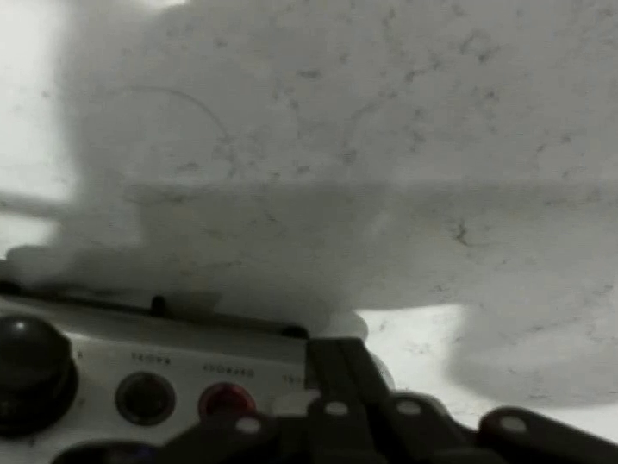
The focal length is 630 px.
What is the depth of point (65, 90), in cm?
15.4
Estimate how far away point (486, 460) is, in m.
0.10
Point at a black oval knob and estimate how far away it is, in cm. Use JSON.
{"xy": [19, 380], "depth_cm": 15.0}
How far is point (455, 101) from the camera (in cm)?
15.2
